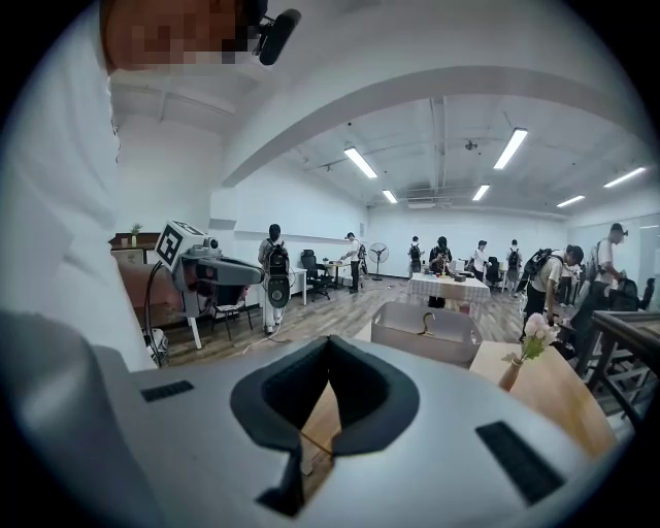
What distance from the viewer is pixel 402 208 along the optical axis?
5.60m

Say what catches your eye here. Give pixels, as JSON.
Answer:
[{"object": "container", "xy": [423, 333]}]

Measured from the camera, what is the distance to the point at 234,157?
1.56 m

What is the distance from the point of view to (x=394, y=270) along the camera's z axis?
5.95m

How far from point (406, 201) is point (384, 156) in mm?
2965

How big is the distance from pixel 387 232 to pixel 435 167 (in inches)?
121.70

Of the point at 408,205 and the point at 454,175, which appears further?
the point at 408,205

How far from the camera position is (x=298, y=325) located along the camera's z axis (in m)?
2.35

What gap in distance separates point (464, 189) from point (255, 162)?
20.231 ft

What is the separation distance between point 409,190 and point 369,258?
3.03m

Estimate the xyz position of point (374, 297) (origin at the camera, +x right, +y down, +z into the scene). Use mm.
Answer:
(1153, 899, 3768)

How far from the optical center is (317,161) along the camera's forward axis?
322.3cm

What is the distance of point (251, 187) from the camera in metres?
2.42

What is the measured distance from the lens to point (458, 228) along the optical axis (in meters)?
4.49

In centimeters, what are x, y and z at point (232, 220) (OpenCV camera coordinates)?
(-149.5, -64.7, 214.6)

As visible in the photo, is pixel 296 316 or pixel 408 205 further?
pixel 408 205

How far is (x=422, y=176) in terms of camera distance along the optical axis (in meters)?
3.84

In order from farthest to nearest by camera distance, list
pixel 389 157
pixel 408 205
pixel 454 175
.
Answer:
1. pixel 408 205
2. pixel 454 175
3. pixel 389 157
